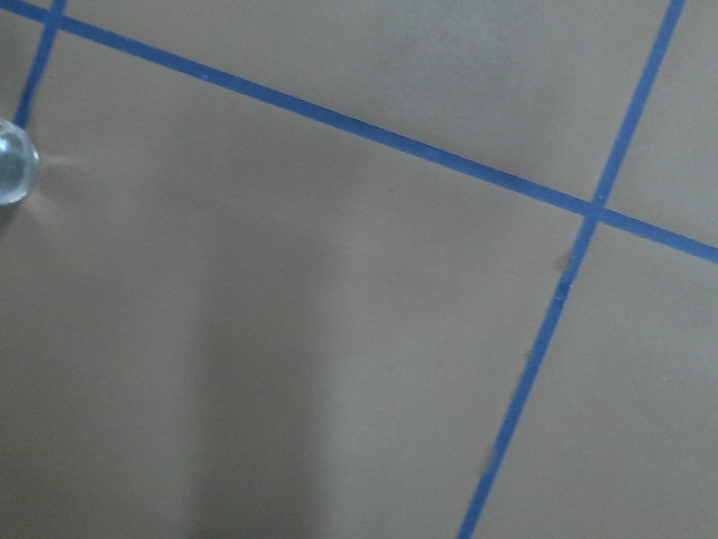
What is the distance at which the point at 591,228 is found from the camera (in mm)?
367

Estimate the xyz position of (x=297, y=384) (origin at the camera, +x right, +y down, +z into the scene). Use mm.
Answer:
(-45, 85, 376)

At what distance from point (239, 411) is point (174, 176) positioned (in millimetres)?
174

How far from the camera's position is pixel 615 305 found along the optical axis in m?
0.371

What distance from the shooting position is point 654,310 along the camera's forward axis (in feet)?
1.218

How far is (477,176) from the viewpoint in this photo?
365mm

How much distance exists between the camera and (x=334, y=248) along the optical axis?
0.369 meters

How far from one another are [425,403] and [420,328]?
0.055 metres

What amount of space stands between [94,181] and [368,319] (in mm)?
217

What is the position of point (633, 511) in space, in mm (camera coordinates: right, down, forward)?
(201, 180, 381)

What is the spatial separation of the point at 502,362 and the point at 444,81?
20.3 centimetres

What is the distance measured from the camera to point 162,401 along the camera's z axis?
37.6 cm

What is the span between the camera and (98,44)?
1.181 feet

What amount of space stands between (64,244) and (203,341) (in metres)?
0.120

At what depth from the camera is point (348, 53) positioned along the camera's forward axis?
359 mm

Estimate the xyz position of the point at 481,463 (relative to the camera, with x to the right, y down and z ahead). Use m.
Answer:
(0.089, 0.143, 0.379)

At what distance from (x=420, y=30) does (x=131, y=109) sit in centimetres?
20.8

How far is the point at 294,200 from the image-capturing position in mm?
367
